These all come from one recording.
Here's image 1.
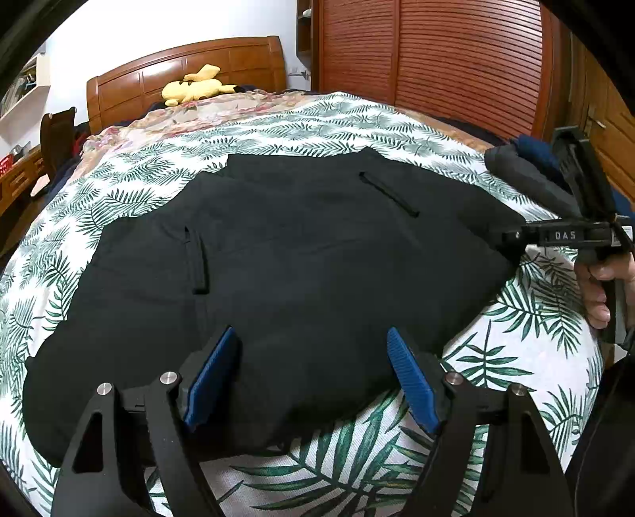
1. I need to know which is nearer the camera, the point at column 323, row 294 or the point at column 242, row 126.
The point at column 323, row 294.
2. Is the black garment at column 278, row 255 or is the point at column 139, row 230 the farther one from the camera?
The point at column 139, row 230.
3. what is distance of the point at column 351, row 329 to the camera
5.3 inches.
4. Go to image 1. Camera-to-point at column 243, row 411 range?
3.9 inches.
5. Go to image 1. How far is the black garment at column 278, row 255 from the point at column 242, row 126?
26.1 inches.
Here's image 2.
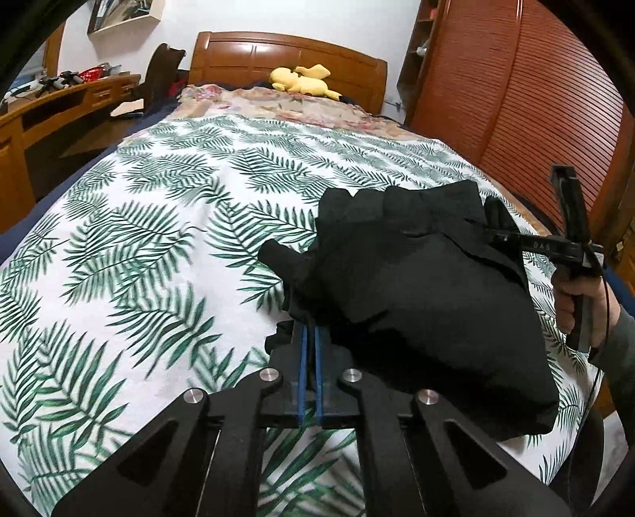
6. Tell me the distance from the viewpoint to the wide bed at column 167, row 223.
9.3 inches.
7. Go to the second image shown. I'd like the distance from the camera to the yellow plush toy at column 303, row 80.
47.9 inches.
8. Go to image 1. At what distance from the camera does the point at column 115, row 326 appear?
5.3 inches.
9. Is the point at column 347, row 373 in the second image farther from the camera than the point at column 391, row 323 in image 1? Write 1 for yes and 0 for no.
0
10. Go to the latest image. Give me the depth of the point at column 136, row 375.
4.6 inches.
